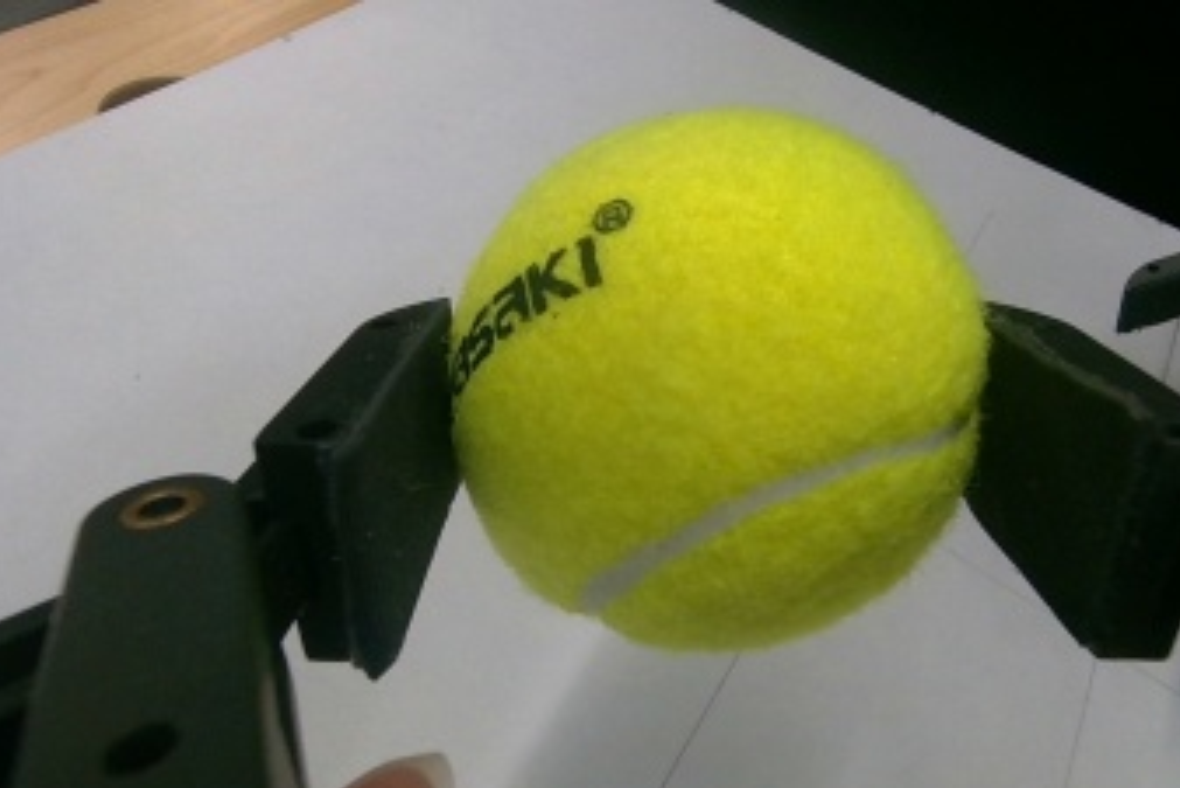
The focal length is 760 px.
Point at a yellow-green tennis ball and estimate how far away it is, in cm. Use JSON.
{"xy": [723, 337], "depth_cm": 6.2}
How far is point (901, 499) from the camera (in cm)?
7.0
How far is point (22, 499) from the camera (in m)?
0.194
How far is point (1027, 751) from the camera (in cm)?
20.9
